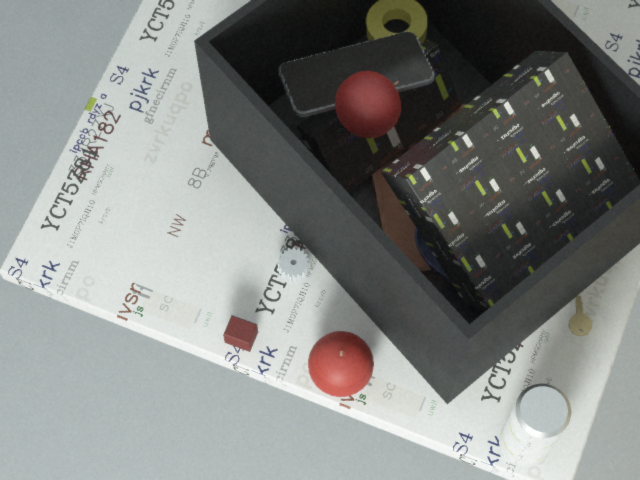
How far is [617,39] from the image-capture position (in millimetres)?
1603

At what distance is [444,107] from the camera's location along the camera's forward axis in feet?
5.022

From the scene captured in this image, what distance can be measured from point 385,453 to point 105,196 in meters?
0.922

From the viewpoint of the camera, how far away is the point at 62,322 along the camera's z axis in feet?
7.764

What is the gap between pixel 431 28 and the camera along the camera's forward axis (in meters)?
1.605

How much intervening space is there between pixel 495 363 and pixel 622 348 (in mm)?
960

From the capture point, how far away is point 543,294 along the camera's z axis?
4.352 feet

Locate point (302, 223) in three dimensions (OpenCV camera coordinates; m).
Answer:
(-0.018, -0.017, 1.454)

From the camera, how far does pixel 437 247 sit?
1343mm

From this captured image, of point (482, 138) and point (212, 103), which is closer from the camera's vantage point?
point (482, 138)

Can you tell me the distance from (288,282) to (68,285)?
0.237 metres

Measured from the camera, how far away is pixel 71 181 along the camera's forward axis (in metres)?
1.534

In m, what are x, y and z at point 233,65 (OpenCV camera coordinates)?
(-0.090, -0.181, 1.427)

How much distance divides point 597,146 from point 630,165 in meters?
0.044

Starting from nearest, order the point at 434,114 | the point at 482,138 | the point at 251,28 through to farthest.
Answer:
1. the point at 482,138
2. the point at 251,28
3. the point at 434,114

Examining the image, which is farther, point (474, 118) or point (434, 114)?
point (434, 114)

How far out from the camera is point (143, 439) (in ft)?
7.513
